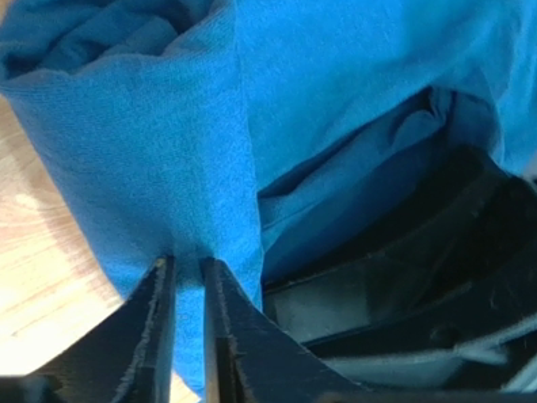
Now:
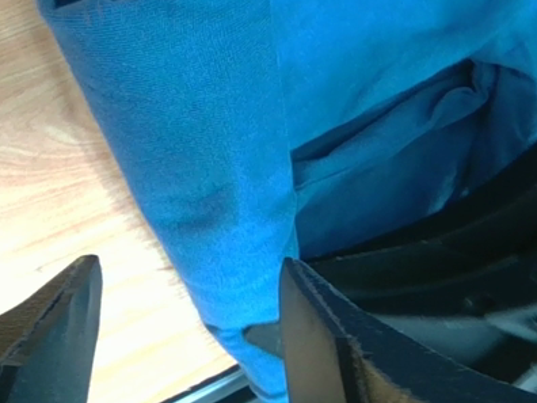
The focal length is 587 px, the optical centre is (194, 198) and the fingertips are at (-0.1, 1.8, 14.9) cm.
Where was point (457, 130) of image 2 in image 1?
[417, 152]
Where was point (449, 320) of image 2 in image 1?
[419, 354]
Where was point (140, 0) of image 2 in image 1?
[100, 74]
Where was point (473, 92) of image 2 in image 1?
[432, 116]
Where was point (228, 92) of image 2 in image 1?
[194, 165]
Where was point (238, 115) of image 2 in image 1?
[204, 186]
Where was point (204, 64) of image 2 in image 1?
[168, 137]
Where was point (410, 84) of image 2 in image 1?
[374, 115]
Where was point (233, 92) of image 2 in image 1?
[200, 164]
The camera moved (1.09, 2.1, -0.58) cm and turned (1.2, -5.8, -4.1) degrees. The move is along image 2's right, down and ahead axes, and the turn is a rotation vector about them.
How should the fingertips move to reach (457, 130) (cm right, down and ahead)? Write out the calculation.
Match in image 1: (417, 152)
Lens distortion: small
Corrected for the turn = (417, 152) rotated by (-1.2, 5.8, 4.1) degrees = (490, 181)
Disparity in y = 181 - 130 = 51 px
Pixels from centre = 181 - 198 = -17 px
Depth = (focal length × move down - pixels from centre × move ahead) / disparity = (587 × 2.1 - (-17) × (-0.58)) / 51 = (1232.7 - 9.86) / 51 = 1222.84 / 51 = 24.0 cm
Right of the camera = (x - centre x) × depth / focal length = (457 - 194) × 24.0 / 587 = 10.8 cm
Down from the camera = (y - centre y) × depth / focal length = (130 - 198) × 24.0 / 587 = -2.8 cm
Offset = (right, down, depth) - fingertips = (10.8, -2.8, 24.0) - (-0.1, 1.8, 14.9) = (10.9, -4.6, 9.1) cm
Between the fingers? no
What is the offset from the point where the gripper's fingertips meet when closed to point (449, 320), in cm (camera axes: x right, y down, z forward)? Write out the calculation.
Match in image 1: (419, 354)
Lens distortion: small
Corrected for the turn = (419, 354) rotated by (-1.2, 5.8, 4.1) degrees = (479, 393)
Disparity in y = 393 - 320 = 73 px
Pixels from centre = 393 - 198 = 195 px
Depth = (focal length × move down - pixels from centre × move ahead) / disparity = (587 × 2.1 - 195 × (-0.58)) / 73 = (1232.7 - (-113.1)) / 73 = 1345.8 / 73 = 18.4 cm
Right of the camera = (x - centre x) × depth / focal length = (449 - 194) × 18.4 / 587 = 8.0 cm
Down from the camera = (y - centre y) × depth / focal length = (320 - 198) × 18.4 / 587 = 3.8 cm
Offset = (right, down, depth) - fingertips = (8.0, 3.8, 18.4) - (-0.1, 1.8, 14.9) = (8.1, 2.0, 3.5) cm
Between the fingers? no
